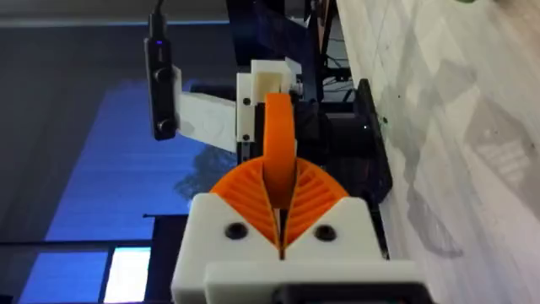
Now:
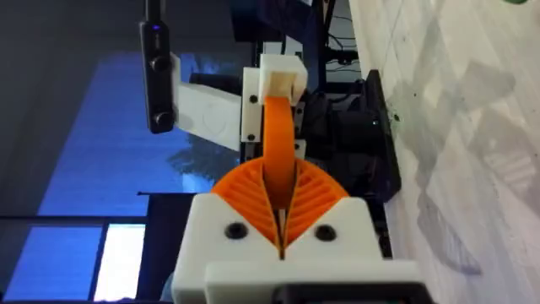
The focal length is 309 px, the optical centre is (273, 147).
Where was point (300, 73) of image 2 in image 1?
[285, 73]
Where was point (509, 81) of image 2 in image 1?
[472, 73]
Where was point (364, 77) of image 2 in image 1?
[355, 86]
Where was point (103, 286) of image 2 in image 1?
out of view
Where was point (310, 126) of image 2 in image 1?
[302, 128]
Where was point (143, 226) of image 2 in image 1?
[148, 250]
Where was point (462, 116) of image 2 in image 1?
[439, 111]
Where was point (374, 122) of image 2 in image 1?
[365, 126]
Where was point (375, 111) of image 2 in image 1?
[367, 117]
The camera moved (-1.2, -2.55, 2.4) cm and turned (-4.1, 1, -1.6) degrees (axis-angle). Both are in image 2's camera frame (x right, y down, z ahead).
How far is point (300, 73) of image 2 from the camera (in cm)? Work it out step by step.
Match in image 1: (285, 73)
Lens distortion: small
Corrected for the turn = (285, 73) rotated by (4.1, -1, 1.6) degrees = (282, 50)
Disparity in y = 50 - 73 = -23 px
Pixels from centre = 50 - 147 = -97 px
Depth = (focal length * move down - pixels from centre * move ahead) / disparity = (309 * (-2.55) - (-97) * 2.4) / (-23) = (-787.95 - (-232.8)) / (-23) = -555.15 / (-23) = 24.1 cm
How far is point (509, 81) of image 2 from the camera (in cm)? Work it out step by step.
Match in image 1: (472, 73)
Lens distortion: small
Corrected for the turn = (472, 73) rotated by (4.1, -1, 1.6) degrees = (470, 56)
Disparity in x = 470 - 509 = -39 px
Pixels from centre = 470 - 273 = 197 px
Depth = (focal length * move right - pixels from centre * move ahead) / disparity = (309 * (-1.2) - 197 * 2.4) / (-39) = (-370.8 - 472.8) / (-39) = -843.6 / (-39) = 21.6 cm
